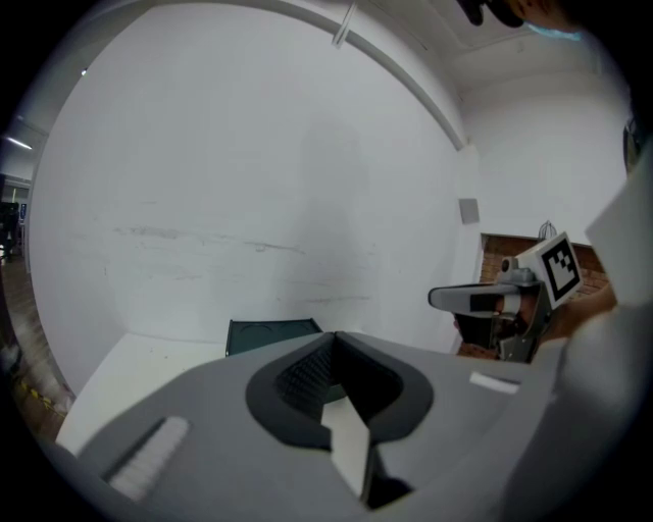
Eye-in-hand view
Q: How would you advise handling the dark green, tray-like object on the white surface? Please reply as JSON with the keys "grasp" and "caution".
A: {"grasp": "Pinch it gently by its rim or edge", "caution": "Keep it level while lifting, in case anything is inside"}
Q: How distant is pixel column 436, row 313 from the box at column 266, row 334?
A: Approx. 1137 millimetres
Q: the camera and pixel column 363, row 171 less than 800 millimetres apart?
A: Yes
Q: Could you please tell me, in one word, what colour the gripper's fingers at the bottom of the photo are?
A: Black
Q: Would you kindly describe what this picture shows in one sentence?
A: A wide-angle view from a gripper with black fingers shows a dark green tray-like object on a white surface in front of a scuffed white wall, while a person's arm at the right is beside another device carrying a black-and-white square marker.
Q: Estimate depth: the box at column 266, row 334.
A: Approx. 346 millimetres
